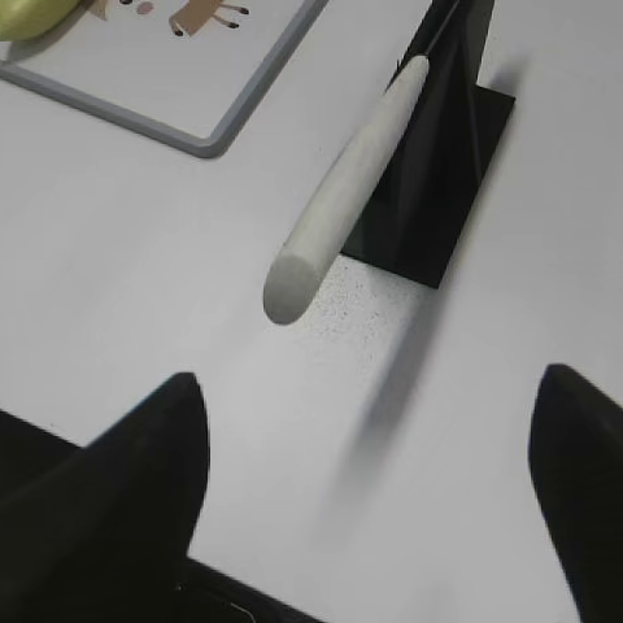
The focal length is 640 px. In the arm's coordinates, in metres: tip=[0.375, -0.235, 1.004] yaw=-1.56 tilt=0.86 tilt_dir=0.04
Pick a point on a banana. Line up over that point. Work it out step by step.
Banana: pixel (17, 20)
Going straight down, the gripper lands at: (383, 523)
Offset right in the picture ≈ -0.234 m
Offset up in the picture ≈ 0.315 m
Picture right, in the arm's axes = (cos(yaw), sin(yaw)) = (cos(-1.56), sin(-1.56)) = (0.011, -1.000)
Picture up, in the arm's axes = (-sin(yaw), cos(yaw)) = (1.000, 0.011)
Move = offset right × picture right + offset up × picture up = -0.234 × (0.011, -1.000) + 0.315 × (1.000, 0.011) = (0.312, 0.237) m
Target = tip + move = (0.375, -0.235) + (0.312, 0.237) = (0.687, 0.002) m
Distance to move = √(0.312² + 0.237²) = 0.392 m
Lined up to begin with (within 0.02 m)? 0.392 ≥ 0.02, so no
